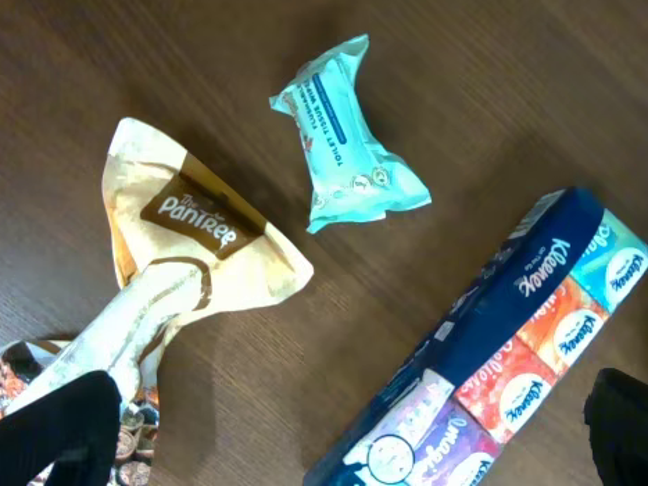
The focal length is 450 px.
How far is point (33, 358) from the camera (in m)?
0.283
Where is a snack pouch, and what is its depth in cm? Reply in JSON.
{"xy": [10, 389], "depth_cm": 27.5}
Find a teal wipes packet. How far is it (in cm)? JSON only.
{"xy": [347, 136], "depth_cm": 28.2}
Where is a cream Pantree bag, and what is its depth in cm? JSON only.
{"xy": [183, 236], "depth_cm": 26.9}
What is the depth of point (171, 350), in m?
0.302
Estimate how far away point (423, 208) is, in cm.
33.7
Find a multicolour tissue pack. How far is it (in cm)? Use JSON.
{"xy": [509, 349], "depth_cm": 27.5}
